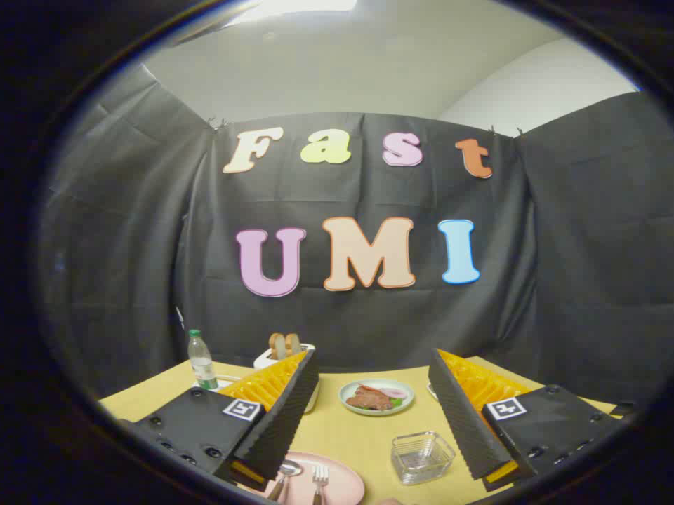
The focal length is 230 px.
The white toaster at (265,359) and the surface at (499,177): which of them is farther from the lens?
surface at (499,177)
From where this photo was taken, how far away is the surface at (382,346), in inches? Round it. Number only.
30
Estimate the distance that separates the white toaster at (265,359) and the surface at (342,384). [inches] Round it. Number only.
11
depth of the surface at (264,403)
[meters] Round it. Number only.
0.08
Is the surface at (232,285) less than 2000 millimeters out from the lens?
Yes.
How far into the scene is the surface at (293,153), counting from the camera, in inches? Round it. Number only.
38
